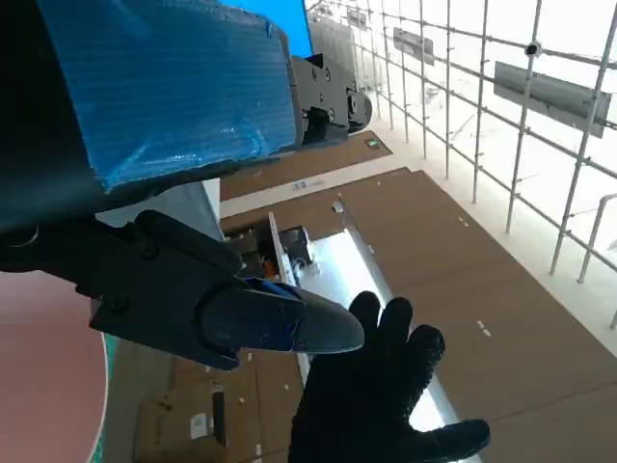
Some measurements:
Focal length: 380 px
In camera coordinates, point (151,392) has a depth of 1.938m.
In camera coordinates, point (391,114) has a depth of 4.251m.
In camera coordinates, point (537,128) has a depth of 2.457m.
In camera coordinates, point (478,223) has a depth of 2.657m.
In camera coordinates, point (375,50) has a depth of 4.448m.
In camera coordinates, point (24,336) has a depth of 0.300m.
